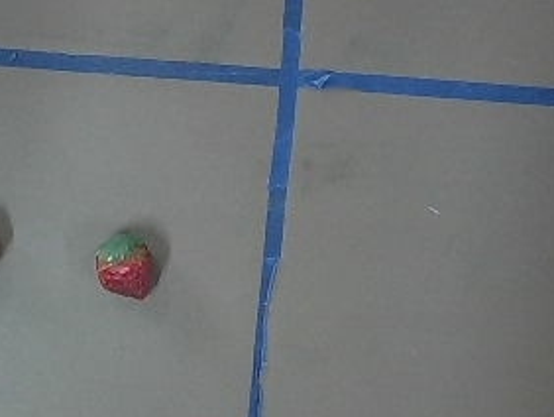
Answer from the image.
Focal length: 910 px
What depth would a depth sensor at the camera report for pixel (348, 301) (centimeters)? Digits only.

52.7

Depth reading at pixel (331, 248) (centimeters)? Digits only.

52.0

Find the depth of pixel (95, 119). (Unit: centimeters) Digits only.

49.6

How far away does pixel (201, 170) sit from the point where this was shot (centimeters)? Digits only.

50.6

What's the camera's distance to pixel (413, 181) (centimeters)? Digits only.

51.7

Let me know the depth of pixel (95, 246). (Unit: centimeters) Digits only.

51.0

the depth at pixel (228, 185) (centimeters)? Digits only.

50.9

